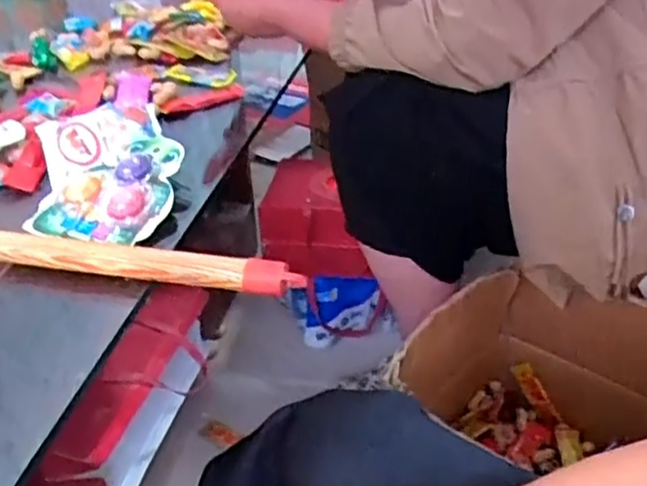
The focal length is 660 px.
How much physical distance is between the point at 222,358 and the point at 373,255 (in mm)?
427

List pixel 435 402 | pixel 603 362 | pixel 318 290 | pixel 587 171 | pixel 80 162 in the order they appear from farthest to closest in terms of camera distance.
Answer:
pixel 318 290
pixel 435 402
pixel 603 362
pixel 587 171
pixel 80 162

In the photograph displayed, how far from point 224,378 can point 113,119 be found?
566mm

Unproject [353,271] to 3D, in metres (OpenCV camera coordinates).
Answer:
(0.047, 0.044, 1.019)

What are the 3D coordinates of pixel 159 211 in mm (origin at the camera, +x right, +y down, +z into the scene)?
(-147, -28, 589)

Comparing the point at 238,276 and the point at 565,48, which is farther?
the point at 565,48

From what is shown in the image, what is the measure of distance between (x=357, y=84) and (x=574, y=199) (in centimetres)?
27.1

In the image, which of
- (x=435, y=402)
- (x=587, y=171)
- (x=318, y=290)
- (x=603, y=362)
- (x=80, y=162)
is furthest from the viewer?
(x=318, y=290)

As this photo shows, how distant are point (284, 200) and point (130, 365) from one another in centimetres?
33.8

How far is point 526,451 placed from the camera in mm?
871

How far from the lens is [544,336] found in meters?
0.85

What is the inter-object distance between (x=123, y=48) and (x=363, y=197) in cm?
41.9

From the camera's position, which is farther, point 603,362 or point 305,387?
point 305,387

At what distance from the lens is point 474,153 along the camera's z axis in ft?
2.56

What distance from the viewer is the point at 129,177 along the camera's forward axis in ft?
1.95

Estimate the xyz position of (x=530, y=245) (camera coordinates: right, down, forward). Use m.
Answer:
(0.233, 0.002, 0.738)

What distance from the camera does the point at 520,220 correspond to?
0.74 metres

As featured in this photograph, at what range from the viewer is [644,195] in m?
0.71

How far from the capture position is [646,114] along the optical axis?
671 millimetres

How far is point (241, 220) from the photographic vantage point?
4.297 feet

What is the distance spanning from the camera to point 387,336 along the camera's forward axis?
1128mm

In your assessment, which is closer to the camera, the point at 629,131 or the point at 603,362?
the point at 629,131

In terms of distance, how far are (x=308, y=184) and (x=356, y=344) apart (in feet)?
0.93
